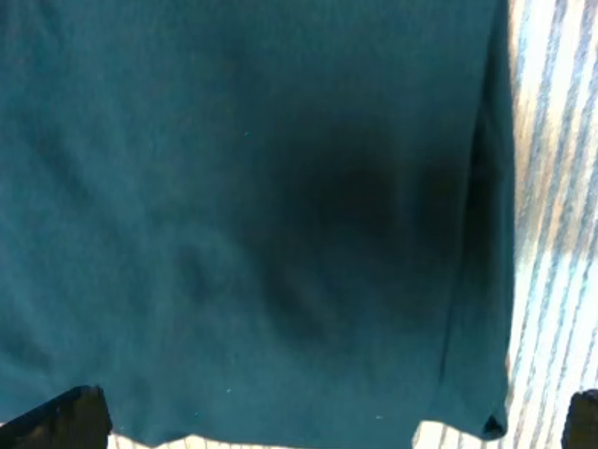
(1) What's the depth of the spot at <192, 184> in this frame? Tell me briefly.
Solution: Approximately 14.9 cm.
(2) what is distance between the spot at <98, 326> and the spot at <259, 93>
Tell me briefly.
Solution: Looks like 9.7 cm.
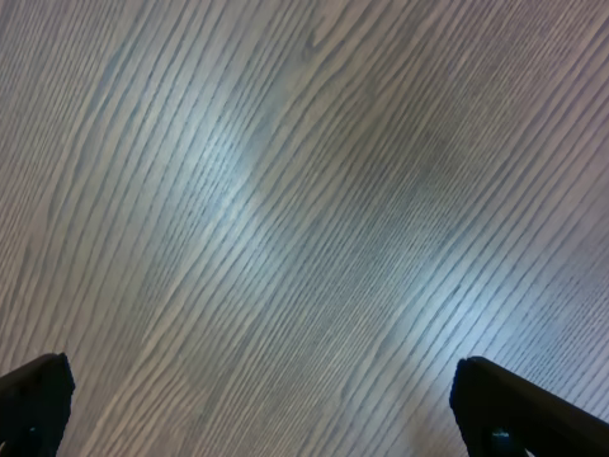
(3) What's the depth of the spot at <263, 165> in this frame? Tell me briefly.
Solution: Approximately 30.9 cm.
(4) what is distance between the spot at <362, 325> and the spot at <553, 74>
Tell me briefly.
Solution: Looks like 22.8 cm.
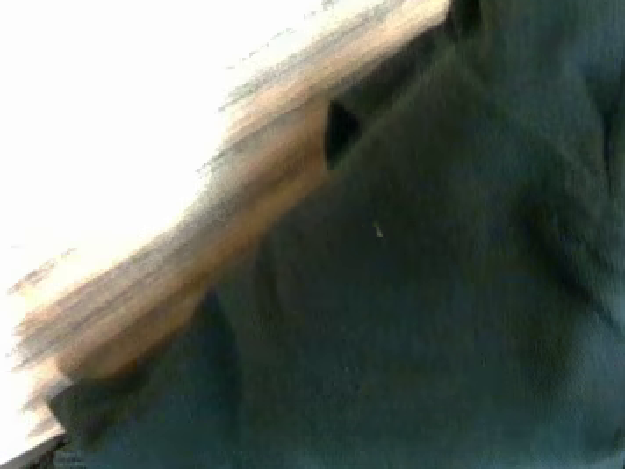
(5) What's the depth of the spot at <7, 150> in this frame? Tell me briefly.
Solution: Approximately 10.2 cm.
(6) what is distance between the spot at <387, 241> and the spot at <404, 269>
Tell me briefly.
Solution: Looks like 0.6 cm.
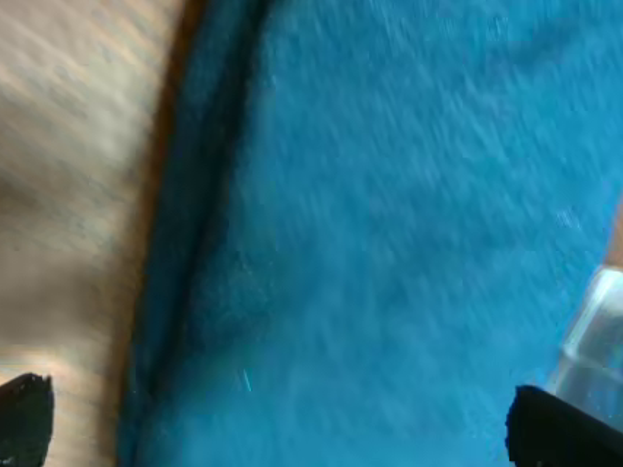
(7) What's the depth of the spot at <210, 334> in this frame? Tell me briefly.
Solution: Approximately 12.6 cm.
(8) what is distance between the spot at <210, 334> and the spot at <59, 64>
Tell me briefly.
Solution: Looks like 8.3 cm.
